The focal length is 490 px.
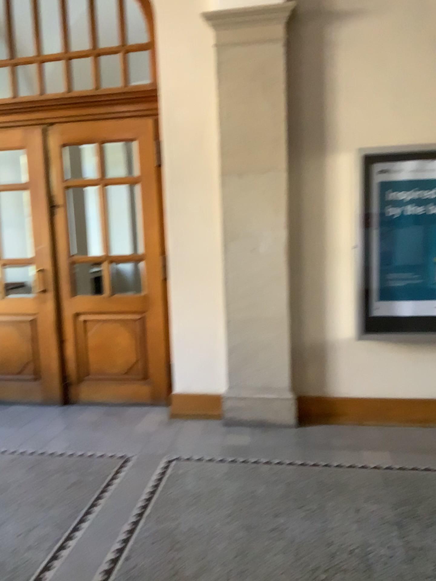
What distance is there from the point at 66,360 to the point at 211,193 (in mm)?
2158

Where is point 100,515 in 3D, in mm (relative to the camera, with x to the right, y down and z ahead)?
(-679, 1341, 2822)

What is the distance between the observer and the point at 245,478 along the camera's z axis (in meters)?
3.19

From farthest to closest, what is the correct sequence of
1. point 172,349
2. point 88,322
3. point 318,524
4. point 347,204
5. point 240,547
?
point 88,322, point 172,349, point 347,204, point 318,524, point 240,547

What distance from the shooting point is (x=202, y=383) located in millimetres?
4223

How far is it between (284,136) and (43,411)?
3279 mm

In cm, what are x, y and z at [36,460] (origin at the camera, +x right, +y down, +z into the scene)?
(-132, 129, 355)

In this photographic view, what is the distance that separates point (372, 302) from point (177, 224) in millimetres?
1714

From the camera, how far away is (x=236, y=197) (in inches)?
153

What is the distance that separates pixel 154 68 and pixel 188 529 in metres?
3.58

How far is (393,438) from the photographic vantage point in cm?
376

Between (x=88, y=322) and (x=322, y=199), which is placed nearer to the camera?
(x=322, y=199)

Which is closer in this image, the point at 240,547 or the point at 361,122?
the point at 240,547

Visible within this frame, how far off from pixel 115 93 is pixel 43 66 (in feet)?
2.38

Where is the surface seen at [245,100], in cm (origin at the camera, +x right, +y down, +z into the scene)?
(22, -144, 381)

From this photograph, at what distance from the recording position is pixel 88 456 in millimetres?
3590

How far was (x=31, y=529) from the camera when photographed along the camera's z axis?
272 cm

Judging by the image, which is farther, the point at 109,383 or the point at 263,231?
the point at 109,383

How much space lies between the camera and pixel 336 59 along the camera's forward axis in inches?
148

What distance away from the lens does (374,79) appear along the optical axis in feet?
12.3

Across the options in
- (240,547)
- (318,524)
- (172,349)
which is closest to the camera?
(240,547)

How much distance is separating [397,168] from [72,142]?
2.81m

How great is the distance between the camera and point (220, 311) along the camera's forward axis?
409cm
